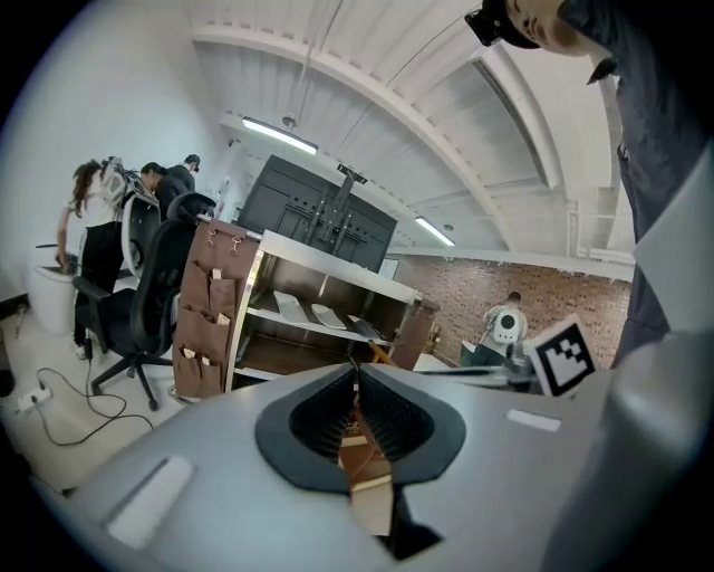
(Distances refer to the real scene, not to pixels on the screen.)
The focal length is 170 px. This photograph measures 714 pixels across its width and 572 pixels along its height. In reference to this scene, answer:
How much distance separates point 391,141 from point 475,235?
2780mm

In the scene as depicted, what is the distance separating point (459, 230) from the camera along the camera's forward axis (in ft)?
11.380

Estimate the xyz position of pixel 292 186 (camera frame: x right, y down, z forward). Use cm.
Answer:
(-46.5, -73.0, 108.3)

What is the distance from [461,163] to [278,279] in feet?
8.158

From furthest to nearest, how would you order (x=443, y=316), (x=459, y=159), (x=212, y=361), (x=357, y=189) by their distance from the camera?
(x=443, y=316)
(x=357, y=189)
(x=459, y=159)
(x=212, y=361)

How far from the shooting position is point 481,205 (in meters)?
2.130

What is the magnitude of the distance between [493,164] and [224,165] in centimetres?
452.4

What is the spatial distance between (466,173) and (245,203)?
2.531 metres

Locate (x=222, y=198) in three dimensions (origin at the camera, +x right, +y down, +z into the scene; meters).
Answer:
(-2.771, -1.815, 2.711)

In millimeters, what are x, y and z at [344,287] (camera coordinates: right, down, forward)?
(-87, 12, 1164)

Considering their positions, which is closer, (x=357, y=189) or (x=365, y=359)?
(x=365, y=359)

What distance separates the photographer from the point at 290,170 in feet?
3.467

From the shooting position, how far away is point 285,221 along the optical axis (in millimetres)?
1113

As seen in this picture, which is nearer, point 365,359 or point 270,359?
point 270,359

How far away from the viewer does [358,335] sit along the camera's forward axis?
0.798 metres

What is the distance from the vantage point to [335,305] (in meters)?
1.162

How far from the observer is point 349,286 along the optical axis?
1177 millimetres

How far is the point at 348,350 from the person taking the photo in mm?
1250

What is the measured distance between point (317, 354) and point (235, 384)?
1.739ft

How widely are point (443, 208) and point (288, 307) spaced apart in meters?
3.457

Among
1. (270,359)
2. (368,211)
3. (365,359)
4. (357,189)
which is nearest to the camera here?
(270,359)

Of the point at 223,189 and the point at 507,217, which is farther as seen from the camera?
the point at 223,189

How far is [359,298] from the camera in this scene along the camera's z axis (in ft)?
4.007
